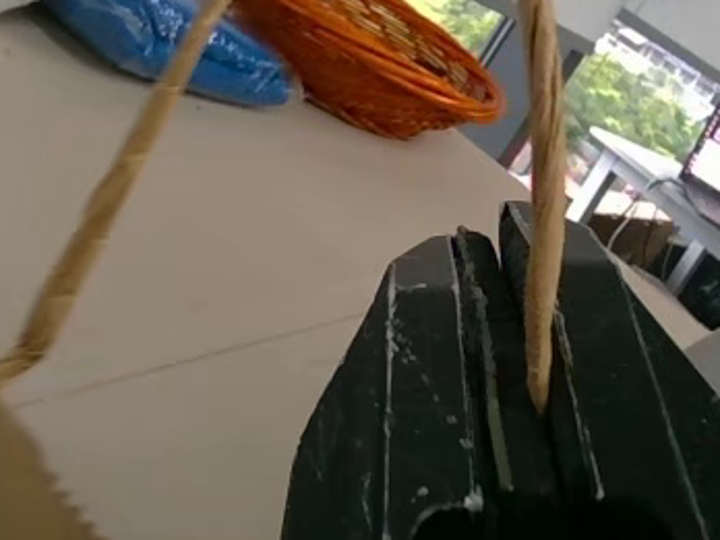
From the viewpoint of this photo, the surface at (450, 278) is 3 inches away.
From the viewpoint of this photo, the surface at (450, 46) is 29 inches away.
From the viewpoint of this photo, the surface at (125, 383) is 10 inches away.
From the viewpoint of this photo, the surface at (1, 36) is 17 inches away.
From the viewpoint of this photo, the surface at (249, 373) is 12 inches away.
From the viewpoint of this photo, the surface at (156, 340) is 11 inches away.
